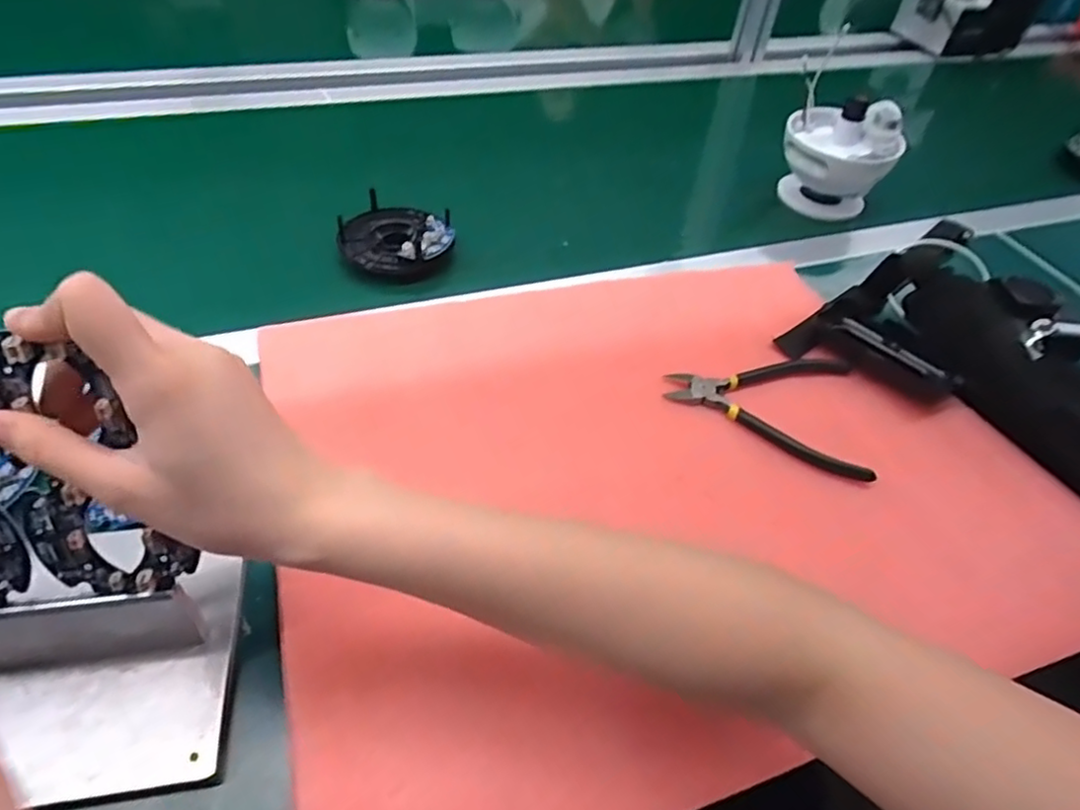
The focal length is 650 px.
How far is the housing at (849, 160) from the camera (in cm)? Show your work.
Edge pixels: (782, 147), (906, 147)
Real size across the view ≈ 14.1 cm
Size in pixels = 906 − 782 = 124 px
Distance = focal length × real size / size in pixels = 650 × 14.1 / 124 = 73.9 cm
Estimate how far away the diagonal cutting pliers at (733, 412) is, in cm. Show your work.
Edge pixels: (664, 377), (876, 474)
Real size across the view ≈ 17.8 cm
Size in pixels = √((876 − 664)² + (474 − 377)²) = 233 px
Distance = focal length × real size / size in pixels = 650 × 17.8 / 233 = 49.7 cm
